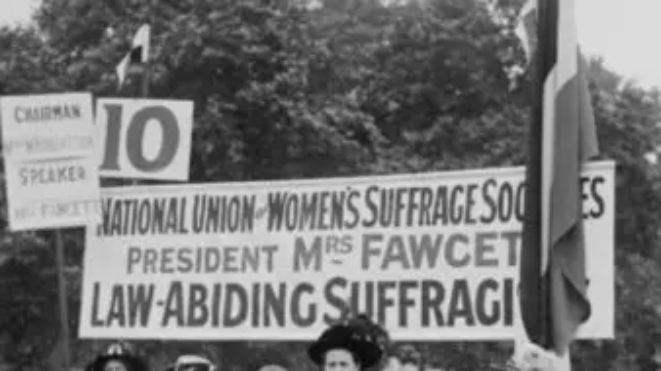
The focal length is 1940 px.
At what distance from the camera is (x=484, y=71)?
43363mm

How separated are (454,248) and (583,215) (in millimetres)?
1637

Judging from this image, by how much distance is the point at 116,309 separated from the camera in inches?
642

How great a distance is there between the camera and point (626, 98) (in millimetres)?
45397

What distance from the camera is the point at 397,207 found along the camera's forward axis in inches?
598

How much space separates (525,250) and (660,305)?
35383mm

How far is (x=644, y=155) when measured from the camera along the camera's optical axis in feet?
144

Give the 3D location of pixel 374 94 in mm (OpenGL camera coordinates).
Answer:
(959, 1979, -42261)

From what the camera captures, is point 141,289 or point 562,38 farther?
point 141,289

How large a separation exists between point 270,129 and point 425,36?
8.28m

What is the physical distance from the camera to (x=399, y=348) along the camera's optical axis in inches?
1242

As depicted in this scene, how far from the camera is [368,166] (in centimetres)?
3738

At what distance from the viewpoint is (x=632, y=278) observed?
4618 cm

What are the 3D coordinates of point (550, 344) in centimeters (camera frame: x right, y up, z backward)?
(144, -104, -1267)

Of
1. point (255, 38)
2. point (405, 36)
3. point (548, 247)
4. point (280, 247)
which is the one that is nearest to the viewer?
point (548, 247)

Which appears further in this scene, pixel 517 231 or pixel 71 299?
pixel 71 299

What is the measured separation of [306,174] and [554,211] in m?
23.8

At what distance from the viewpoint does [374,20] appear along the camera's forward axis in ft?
159

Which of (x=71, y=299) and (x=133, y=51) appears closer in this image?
(x=133, y=51)

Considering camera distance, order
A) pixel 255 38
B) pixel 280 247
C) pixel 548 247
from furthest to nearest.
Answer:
pixel 255 38
pixel 280 247
pixel 548 247

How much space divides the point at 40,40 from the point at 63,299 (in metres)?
24.0

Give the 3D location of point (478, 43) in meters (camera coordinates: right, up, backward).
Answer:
(3.29, 3.16, -43.22)

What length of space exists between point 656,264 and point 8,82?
19.3 m
